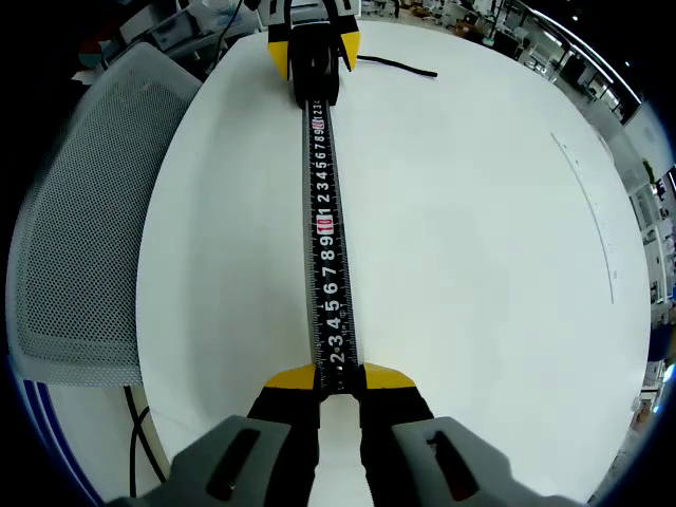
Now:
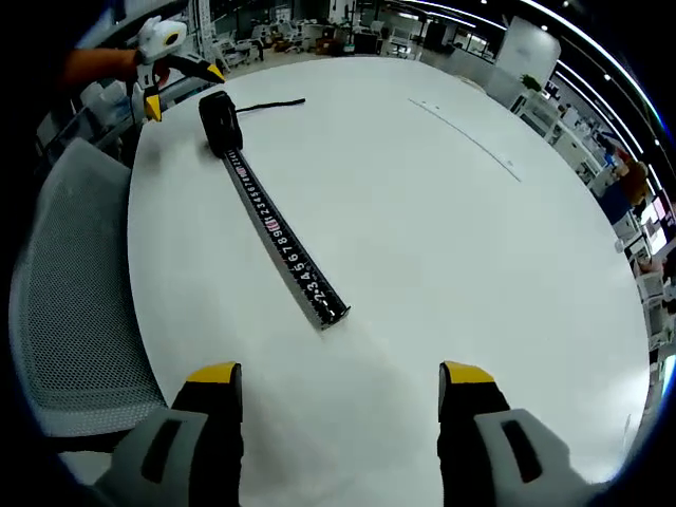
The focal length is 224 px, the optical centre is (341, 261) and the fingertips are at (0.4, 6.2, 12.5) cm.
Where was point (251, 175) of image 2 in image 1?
[329, 140]
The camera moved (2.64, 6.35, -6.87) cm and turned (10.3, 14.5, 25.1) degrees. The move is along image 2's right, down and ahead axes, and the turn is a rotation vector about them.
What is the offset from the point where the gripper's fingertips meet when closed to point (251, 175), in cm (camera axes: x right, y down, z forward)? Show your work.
Same point in image 1: (329, 140)
Lens distortion: too large to triangulate
Estimated depth ≈ 22.8 cm
Right of the camera ≈ -10.3 cm
Down from the camera ≈ -9.8 cm
From the fingertips = (right, down, depth) − fingertips = (-10.3, -9.8, 22.8) − (0.4, 6.2, 12.5) = (-10.7, -16.0, 10.3) cm
If I closed now, would that point be between the fingertips? no
